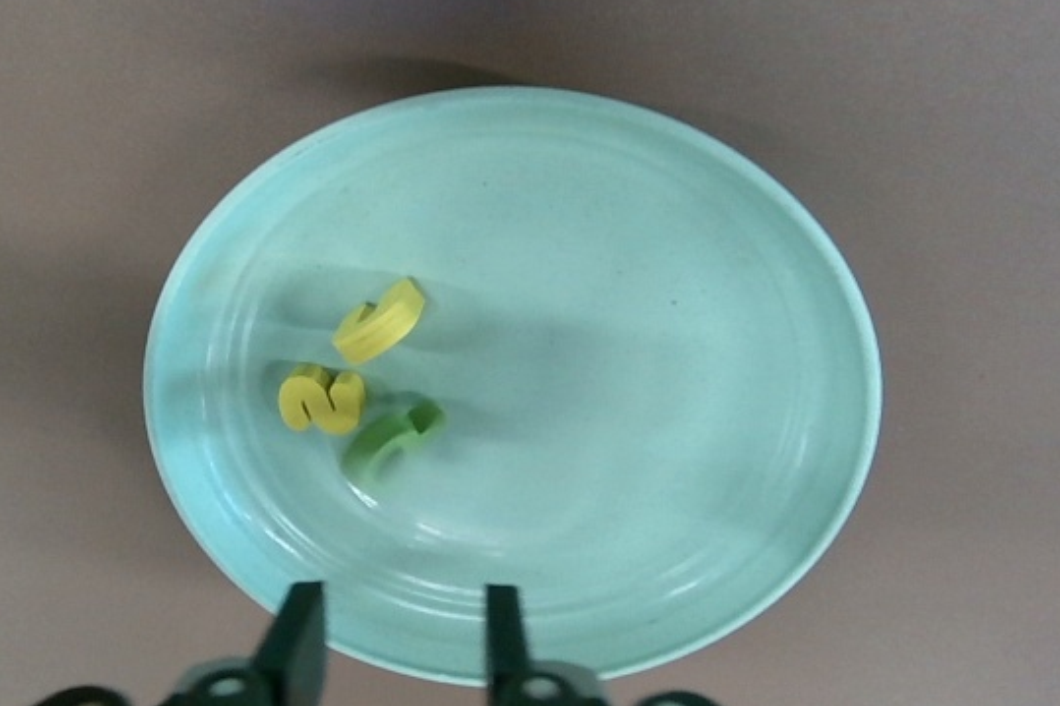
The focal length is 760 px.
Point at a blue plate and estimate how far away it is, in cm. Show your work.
Location: (644, 351)
Edge pixels: (146, 401), (877, 366)
Size in the image = √((877 − 146)² + (401 − 366)²) = 732 px
Actual size ≈ 19.2 cm
Distance from the camera = focal length × actual size / size in the image = 760 × 19.2 / 732 = 19.9 cm
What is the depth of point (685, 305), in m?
0.209
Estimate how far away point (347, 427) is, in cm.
22.5
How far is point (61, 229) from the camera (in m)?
0.211
